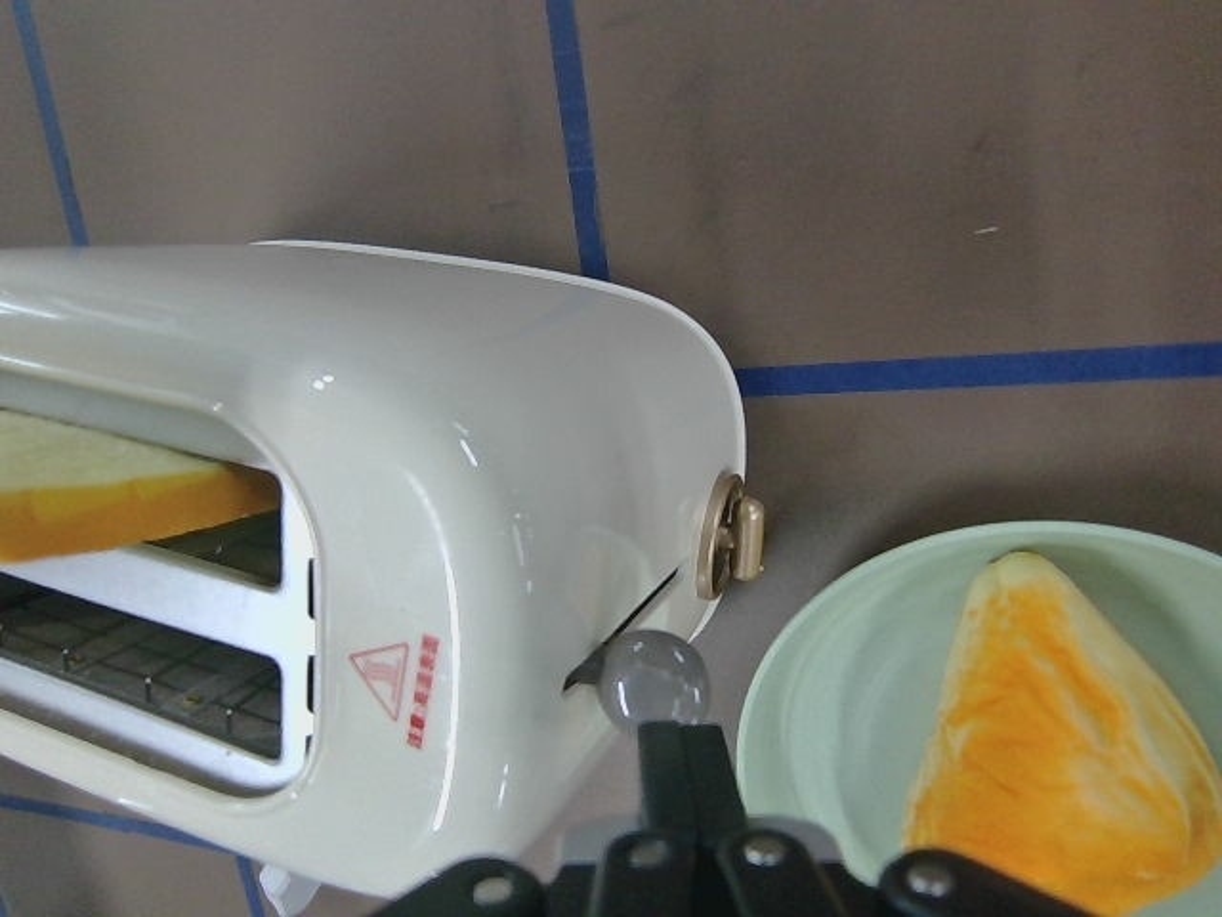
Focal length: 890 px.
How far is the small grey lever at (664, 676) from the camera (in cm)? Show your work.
Real size ≈ 2.3 cm
Edges: (596, 686), (707, 670)
Size in the image = √((707 - 596)² + (686 - 670)²) = 112 px
Depth = focal length · real size / size in the image = 890 · 2.3 / 112 = 18.3 cm
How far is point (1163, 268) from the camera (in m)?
0.249
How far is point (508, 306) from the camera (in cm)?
21.9
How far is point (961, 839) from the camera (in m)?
0.270
